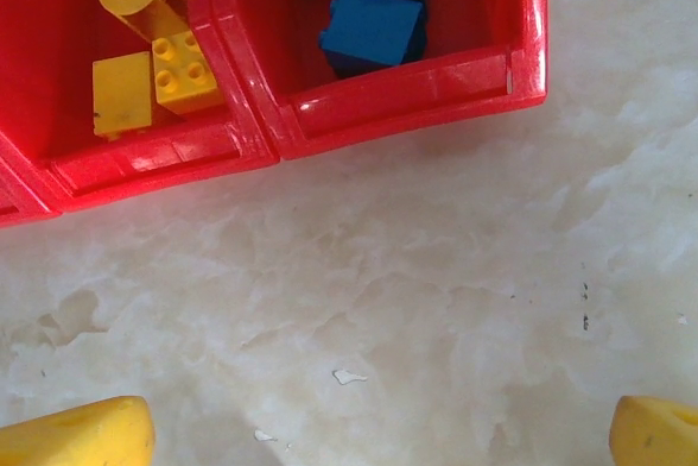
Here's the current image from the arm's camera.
(1) As seen in the picture, which way should the gripper move horizontally to close the gap between itself and the red tray located at 259,18?
Solution: left
(2) To narrow the gripper's gap from the yellow brick located at 185,83, is a move to the left or to the right needed?
Solution: left
(3) When the red tray located at 259,18 is moved to the blue brick located at 375,31, does it go right or left in the photo?
Solution: right
(4) Does a 120 mm forward stroke of the gripper leave the fingertips short of the yellow brick located at 185,83?
Solution: yes
